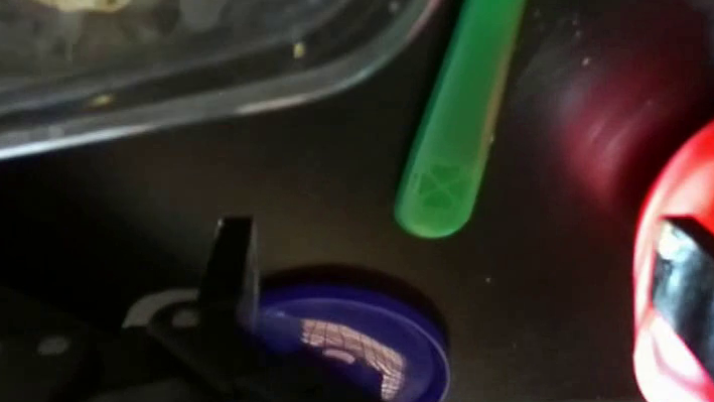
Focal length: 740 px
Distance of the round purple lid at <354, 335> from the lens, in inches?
approx. 10.3 in
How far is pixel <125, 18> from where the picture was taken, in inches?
approx. 4.6 in
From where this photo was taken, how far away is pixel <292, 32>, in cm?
approx. 10.5 cm
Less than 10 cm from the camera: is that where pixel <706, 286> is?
no
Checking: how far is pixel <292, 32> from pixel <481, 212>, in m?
approx. 0.132 m
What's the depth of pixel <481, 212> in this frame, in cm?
approx. 22.5 cm
